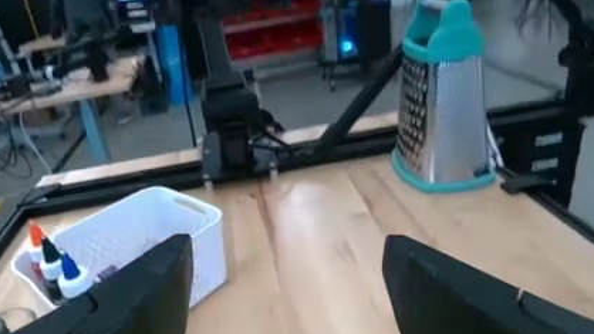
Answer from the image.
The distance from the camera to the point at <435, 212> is six hundred two millimetres.
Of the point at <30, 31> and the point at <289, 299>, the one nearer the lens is the point at <289, 299>.
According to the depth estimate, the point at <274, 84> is four thousand two hundred eighty-two millimetres from the camera.
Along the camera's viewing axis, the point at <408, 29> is six hundred sixty-seven millimetres out.
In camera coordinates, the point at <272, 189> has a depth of seven hundred ten millimetres.
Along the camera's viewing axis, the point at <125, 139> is three thousand three hundred ninety-seven millimetres out.
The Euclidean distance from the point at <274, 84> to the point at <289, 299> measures three thousand nine hundred eleven millimetres.
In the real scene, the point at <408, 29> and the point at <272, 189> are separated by three hundred two millimetres, point to point.
